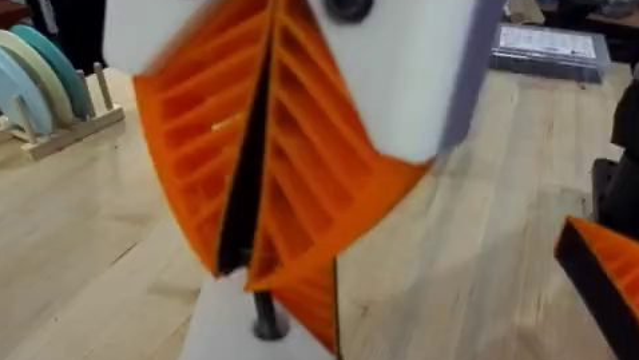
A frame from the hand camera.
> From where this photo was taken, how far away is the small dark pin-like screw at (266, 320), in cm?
15.9cm
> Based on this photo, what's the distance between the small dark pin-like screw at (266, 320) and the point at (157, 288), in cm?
25.9cm
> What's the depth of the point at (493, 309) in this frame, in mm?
374mm
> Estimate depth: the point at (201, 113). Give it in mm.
136mm
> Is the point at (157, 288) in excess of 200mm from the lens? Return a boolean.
True
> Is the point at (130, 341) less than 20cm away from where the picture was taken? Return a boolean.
False
